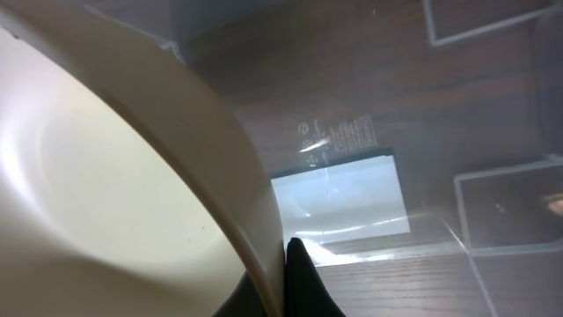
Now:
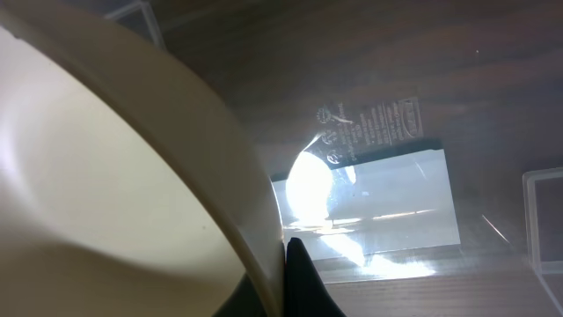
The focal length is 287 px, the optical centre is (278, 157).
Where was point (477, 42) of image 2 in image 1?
[410, 78]
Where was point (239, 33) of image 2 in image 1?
[242, 66]
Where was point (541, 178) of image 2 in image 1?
[464, 178]
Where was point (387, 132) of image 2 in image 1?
[350, 142]
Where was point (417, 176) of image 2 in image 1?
[374, 177]
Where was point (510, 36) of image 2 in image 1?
[432, 75]
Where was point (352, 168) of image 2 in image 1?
[325, 170]
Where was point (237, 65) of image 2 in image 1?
[240, 89]
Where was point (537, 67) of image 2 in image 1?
[453, 97]
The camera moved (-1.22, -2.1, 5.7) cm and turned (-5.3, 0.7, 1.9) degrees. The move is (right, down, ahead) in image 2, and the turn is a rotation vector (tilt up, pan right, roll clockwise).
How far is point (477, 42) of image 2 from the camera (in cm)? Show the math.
Same point in image 1: (410, 78)
Lens distortion: small
Without the rotation = (410, 78) rotated by (5.3, -0.7, -1.9) degrees = (407, 45)
Disparity in x = 407 - 477 = -70 px
Pixels from centre = 407 - 278 = 129 px
Depth = (focal length × move right - pixels from centre × move ahead) / disparity = (287 × (-1.22) - 129 × 5.7) / (-70) = (-350.14 - 735.3) / (-70) = -1085.44 / (-70) = 15.5 cm
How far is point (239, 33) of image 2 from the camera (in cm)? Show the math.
Same point in image 1: (242, 66)
Lens distortion: small
Without the rotation = (242, 66) rotated by (5.3, -0.7, -1.9) degrees = (234, 37)
Disparity in x = 234 - 239 = -5 px, too small to triangulate
Depth ≈ 18.1 cm
